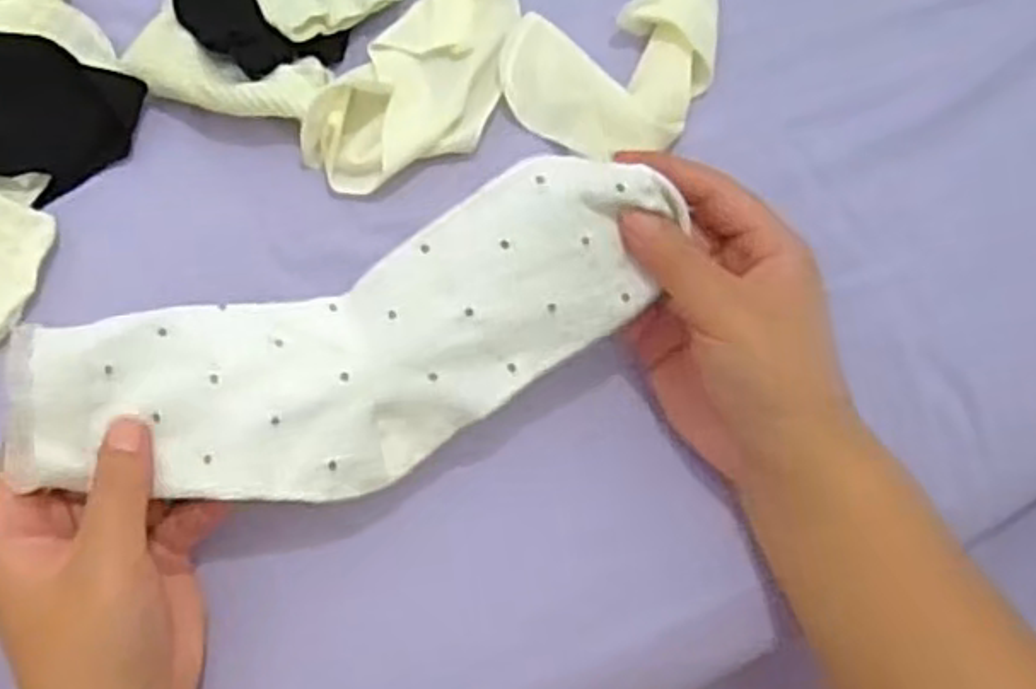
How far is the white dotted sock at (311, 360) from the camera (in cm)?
35.9
